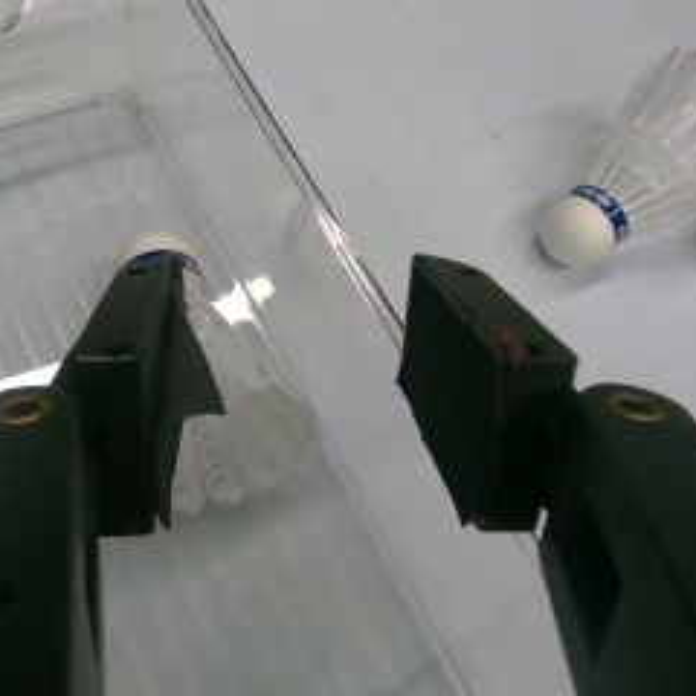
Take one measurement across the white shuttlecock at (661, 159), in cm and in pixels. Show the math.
Real span ≈ 5.1 cm
Opposite edges: (632, 89), (684, 215)
Apparent span = √((684 - 632)² + (215 - 89)²) = 136 px
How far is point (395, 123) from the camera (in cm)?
25.1
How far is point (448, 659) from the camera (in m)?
0.179
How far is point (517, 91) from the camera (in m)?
0.268
